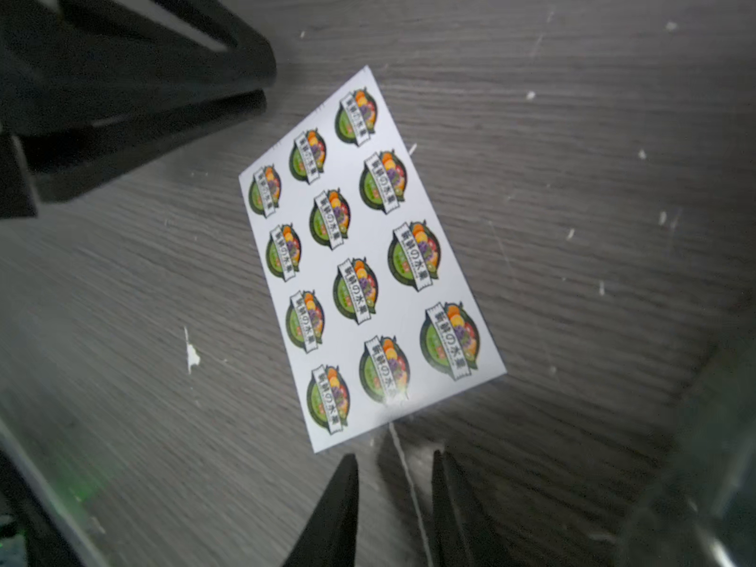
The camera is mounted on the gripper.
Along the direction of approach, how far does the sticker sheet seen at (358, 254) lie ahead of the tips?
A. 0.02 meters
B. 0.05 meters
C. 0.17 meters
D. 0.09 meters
B.
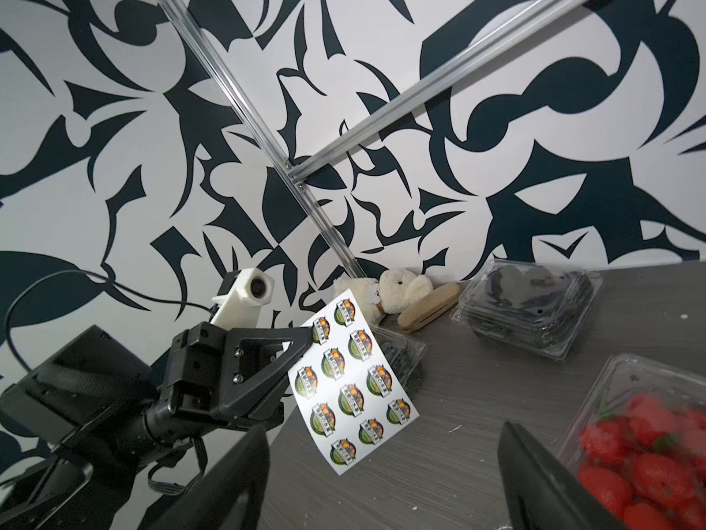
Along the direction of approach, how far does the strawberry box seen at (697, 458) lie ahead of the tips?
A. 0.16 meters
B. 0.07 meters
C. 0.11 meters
C.
